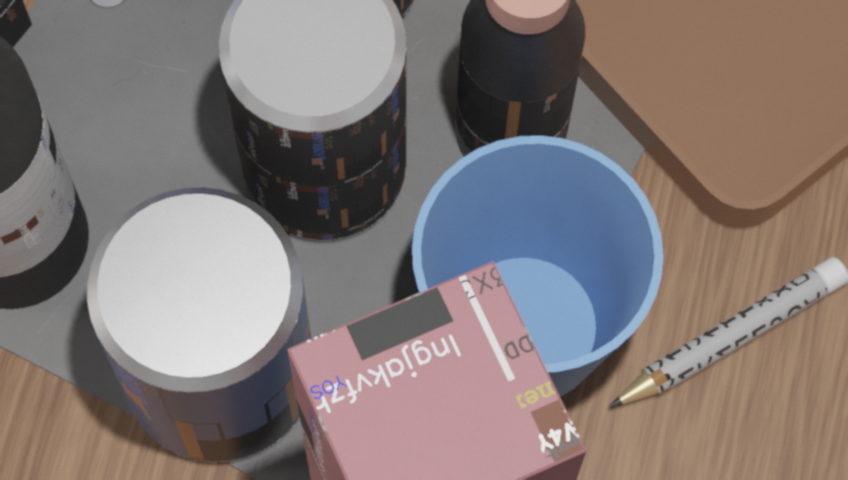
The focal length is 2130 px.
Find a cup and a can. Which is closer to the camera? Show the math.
Cup: pixel (548, 244), depth ≈ 83.2 cm
Can: pixel (318, 109), depth ≈ 73.8 cm
Depths: 73.8 < 83.2
Closer: can
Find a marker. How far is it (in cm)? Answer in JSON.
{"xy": [736, 331], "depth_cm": 83.0}
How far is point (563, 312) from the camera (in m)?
0.84
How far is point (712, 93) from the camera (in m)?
0.87
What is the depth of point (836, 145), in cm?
84.3
